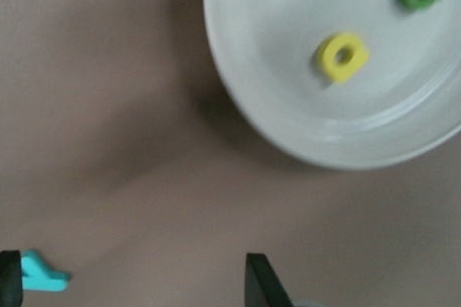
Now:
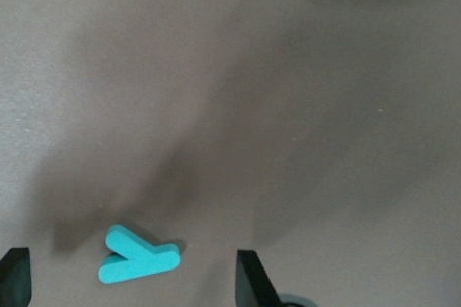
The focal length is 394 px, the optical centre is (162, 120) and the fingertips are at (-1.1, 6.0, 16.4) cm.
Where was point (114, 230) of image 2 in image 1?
[28, 255]
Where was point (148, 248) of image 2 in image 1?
[46, 273]
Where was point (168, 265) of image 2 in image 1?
[56, 288]
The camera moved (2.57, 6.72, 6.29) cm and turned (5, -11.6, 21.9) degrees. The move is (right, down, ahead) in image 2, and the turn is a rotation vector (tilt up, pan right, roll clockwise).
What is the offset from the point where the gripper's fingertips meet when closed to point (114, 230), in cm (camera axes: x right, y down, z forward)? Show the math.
In image 1: (28, 255)
Lens distortion: small
Without the rotation = (28, 255) rotated by (-5, 11.6, -21.9) degrees = (173, 315)
Disparity in y = 315 - 230 = 85 px
Pixels from centre = 315 - 120 = 195 px
Depth = (focal length × move down - pixels from centre × move ahead) / disparity = (394 × 6.72 - 195 × 6.29) / 85 = (2647.68 - 1226.55) / 85 = 1421.13 / 85 = 16.7 cm
Right of the camera = (x - centre x) × depth / focal length = (114 - 162) × 16.7 / 394 = -2.0 cm
Down from the camera = (y - centre y) × depth / focal length = (230 - 120) × 16.7 / 394 = 4.7 cm
From the fingertips = (right, down, depth) - fingertips = (-2.0, 4.7, 16.7) - (-1.1, 6.0, 16.4) = (-0.9, -1.3, 0.3) cm
Between the fingers? maybe
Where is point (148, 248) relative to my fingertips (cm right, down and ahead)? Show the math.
In image 1: (46, 273)
Lens distortion: small
Without the rotation = (46, 273) rotated by (-5, 11.6, -21.9) degrees = (196, 327)
Disparity in y = 327 - 248 = 79 px
Pixels from centre = 327 - 120 = 207 px
Depth = (focal length × move down - pixels from centre × move ahead) / disparity = (394 × 6.72 - 207 × 6.29) / 79 = (2647.68 - 1302.03) / 79 = 1345.65 / 79 = 17.0 cm
Right of the camera = (x - centre x) × depth / focal length = (148 - 162) × 17.0 / 394 = -0.6 cm
Down from the camera = (y - centre y) × depth / focal length = (248 - 120) × 17.0 / 394 = 5.5 cm
From the fingertips = (right, down, depth) - fingertips = (-0.6, 5.5, 17.0) - (-1.1, 6.0, 16.4) = (0.5, -0.5, 0.6) cm
Between the fingers? maybe
